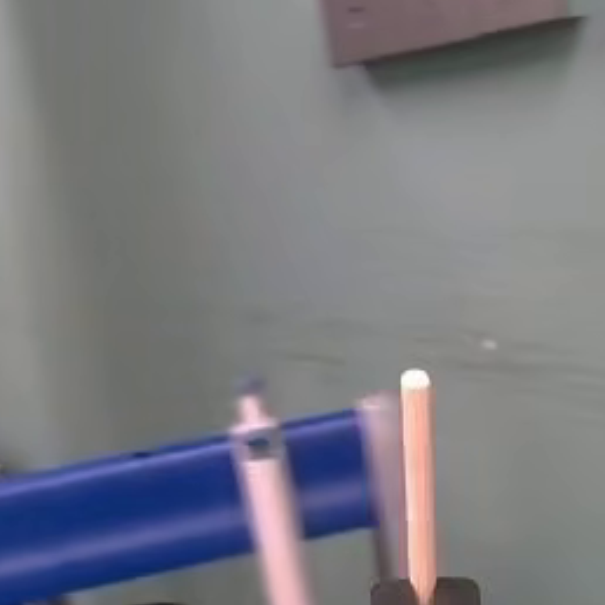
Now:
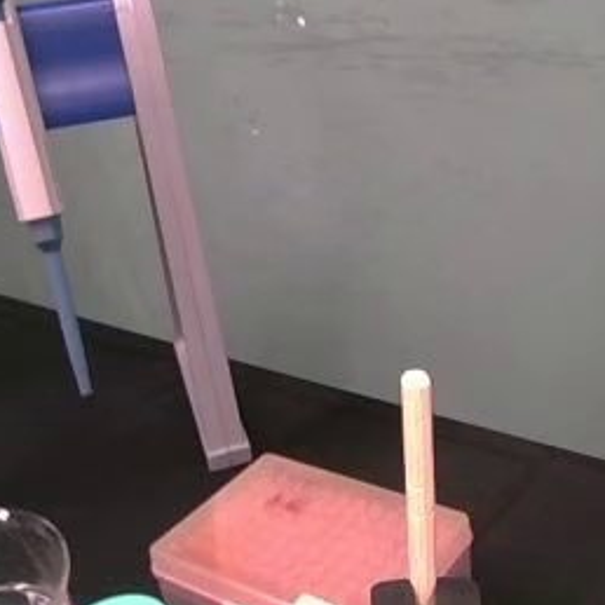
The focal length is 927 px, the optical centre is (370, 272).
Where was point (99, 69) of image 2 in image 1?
[346, 483]
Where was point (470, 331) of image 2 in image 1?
out of view
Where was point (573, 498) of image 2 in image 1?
out of view
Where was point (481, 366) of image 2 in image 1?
out of view
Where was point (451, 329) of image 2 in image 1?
out of view
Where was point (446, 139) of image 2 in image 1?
out of view
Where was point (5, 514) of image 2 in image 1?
out of view
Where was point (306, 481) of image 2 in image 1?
out of view
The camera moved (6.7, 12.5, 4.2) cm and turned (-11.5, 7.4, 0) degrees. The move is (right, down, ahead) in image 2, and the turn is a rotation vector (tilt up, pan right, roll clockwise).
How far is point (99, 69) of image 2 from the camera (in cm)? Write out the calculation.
Same point in image 1: (346, 483)
Lens distortion: small
Corrected for the turn = (346, 483) rotated by (11.5, -7.4, 0) degrees = (227, 294)
Disparity in y = 294 - 69 = 225 px
Pixels from centre = 294 - 272 = 22 px
Depth = (focal length · move down - pixels from centre · move ahead) / disparity = (927 · 12.5 - 22 · 4.2) / 225 = (11587.5 - 92.4) / 225 = 11495.1 / 225 = 51.1 cm
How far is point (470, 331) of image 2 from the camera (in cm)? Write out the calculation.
Same point in image 1: out of view, so can't triangulate
Depth by eye ≈ 89.8 cm
